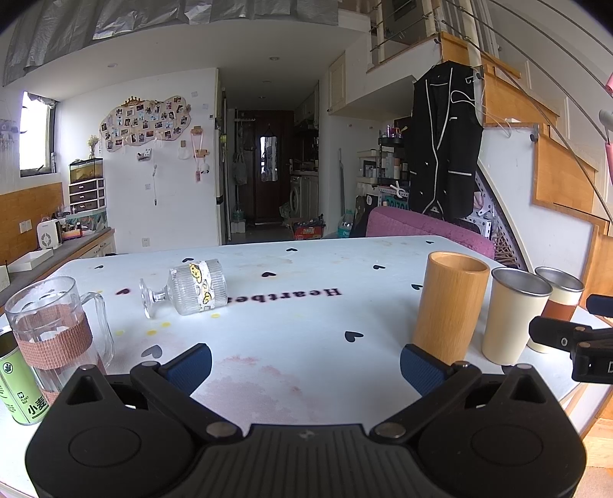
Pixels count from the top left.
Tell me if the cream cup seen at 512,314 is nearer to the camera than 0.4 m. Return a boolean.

True

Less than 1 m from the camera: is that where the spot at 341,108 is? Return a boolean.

False

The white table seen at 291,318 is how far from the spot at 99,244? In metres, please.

2.398

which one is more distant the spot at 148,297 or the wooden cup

spot at 148,297

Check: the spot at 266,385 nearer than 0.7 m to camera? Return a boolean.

True

